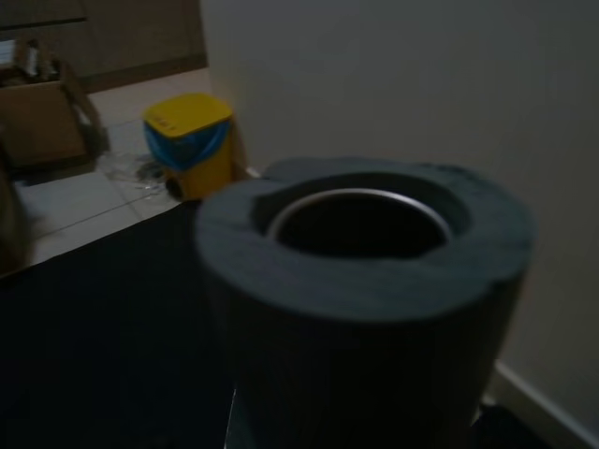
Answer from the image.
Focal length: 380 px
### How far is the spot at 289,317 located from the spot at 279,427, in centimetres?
3.5

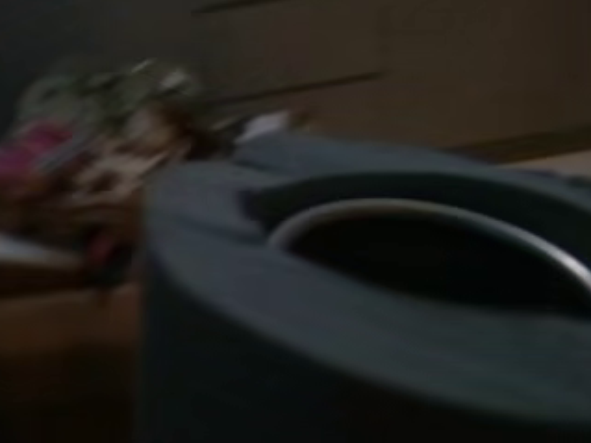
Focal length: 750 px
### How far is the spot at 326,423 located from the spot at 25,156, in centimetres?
112.1

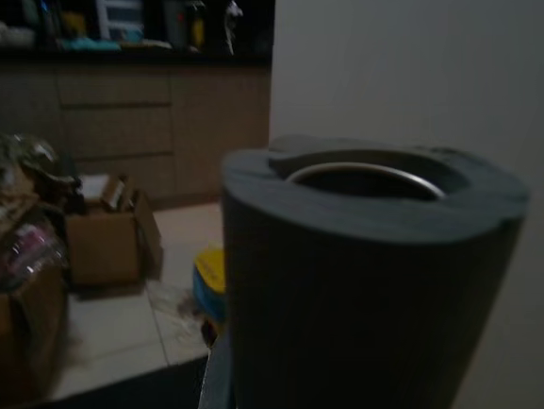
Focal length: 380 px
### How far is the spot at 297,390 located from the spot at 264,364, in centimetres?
0.7

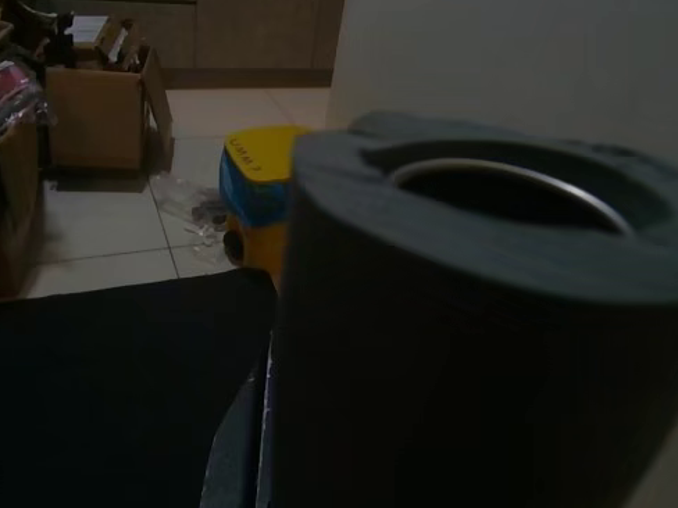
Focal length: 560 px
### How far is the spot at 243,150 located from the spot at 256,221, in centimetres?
14.9

